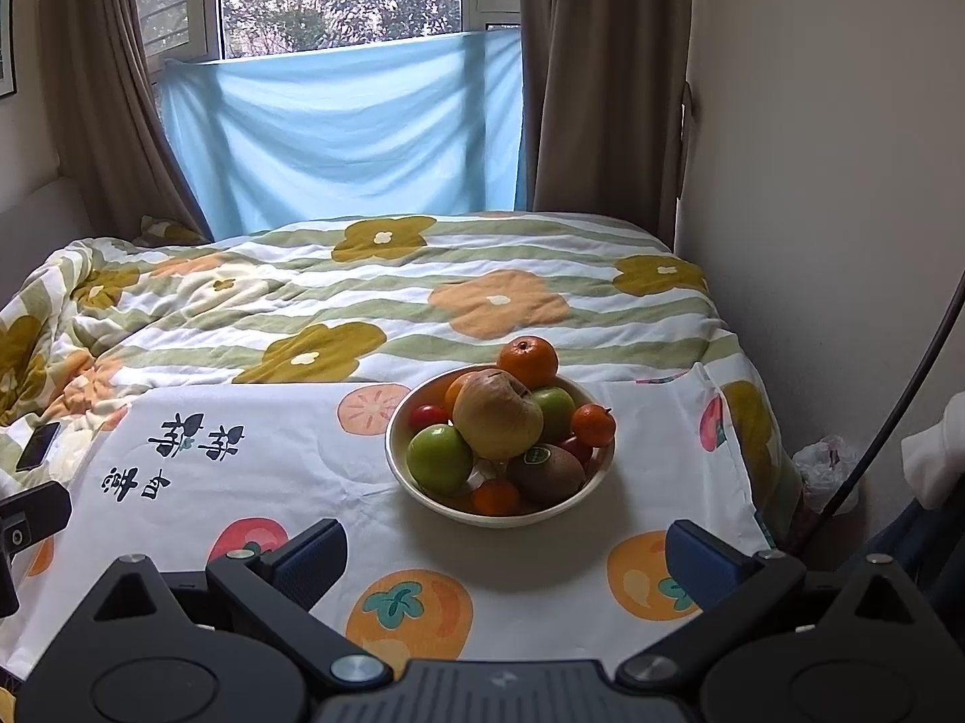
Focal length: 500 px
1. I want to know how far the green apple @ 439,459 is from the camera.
39 cm
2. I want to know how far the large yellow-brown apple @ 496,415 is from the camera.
38 cm
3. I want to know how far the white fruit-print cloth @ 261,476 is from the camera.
44 cm
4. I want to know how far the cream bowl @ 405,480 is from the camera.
39 cm
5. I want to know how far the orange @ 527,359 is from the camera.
46 cm
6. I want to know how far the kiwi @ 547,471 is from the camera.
39 cm
